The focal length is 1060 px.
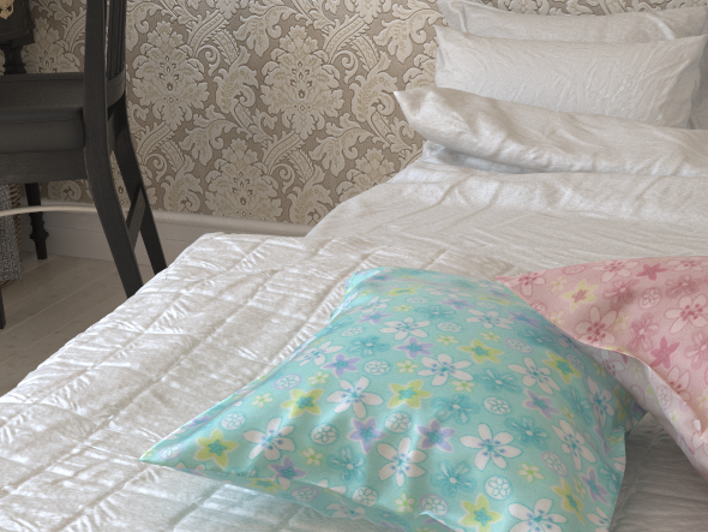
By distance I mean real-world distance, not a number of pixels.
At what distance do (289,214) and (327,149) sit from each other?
21 centimetres

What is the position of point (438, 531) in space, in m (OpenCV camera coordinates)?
(0.06, 0.20, 0.80)

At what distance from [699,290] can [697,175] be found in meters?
0.89

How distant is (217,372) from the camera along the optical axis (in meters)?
1.12

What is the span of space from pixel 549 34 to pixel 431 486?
1505 mm

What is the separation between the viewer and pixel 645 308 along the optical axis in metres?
0.85

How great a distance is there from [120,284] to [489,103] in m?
1.29

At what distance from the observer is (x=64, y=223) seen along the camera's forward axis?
9.88 feet

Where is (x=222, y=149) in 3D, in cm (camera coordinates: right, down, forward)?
(-33, -30, 273)

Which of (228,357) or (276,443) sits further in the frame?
(228,357)

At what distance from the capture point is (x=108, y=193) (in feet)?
6.90

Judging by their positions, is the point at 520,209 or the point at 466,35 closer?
the point at 520,209

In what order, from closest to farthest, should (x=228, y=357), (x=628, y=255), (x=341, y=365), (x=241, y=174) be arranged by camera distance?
(x=341, y=365) < (x=228, y=357) < (x=628, y=255) < (x=241, y=174)

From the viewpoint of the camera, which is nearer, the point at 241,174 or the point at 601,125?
the point at 601,125

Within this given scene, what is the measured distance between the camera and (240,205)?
2767 mm

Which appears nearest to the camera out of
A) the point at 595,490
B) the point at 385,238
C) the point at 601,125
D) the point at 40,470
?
the point at 595,490

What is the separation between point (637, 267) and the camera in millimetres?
890

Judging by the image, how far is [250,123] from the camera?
267cm

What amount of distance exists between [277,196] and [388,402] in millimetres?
1921

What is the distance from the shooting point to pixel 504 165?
1.89 metres

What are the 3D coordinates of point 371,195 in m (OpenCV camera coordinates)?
(0.03, -0.12, 1.76)

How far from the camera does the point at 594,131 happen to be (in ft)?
6.02

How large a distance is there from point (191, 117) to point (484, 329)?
1.97 meters
